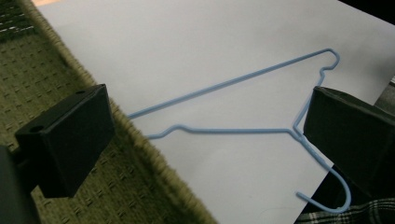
- What's the depth of the basket wall at x=29, y=78 in this frame? Tell me briefly.
- The distance between the lens and the basket wall at x=29, y=78 is 10.1 in.
- What's the camera's distance to point x=77, y=178? Tell me briefly.
- In camera coordinates, point x=77, y=178 has a depth of 2.6 in.
- Point x=177, y=70 — depth? Tell me briefly.
- In camera coordinates, point x=177, y=70 has a depth of 11.8 in.
- Find the depth of point x=319, y=77. Tell me briefly.
- The z-distance from the camera to point x=319, y=77 is 13.0 in.
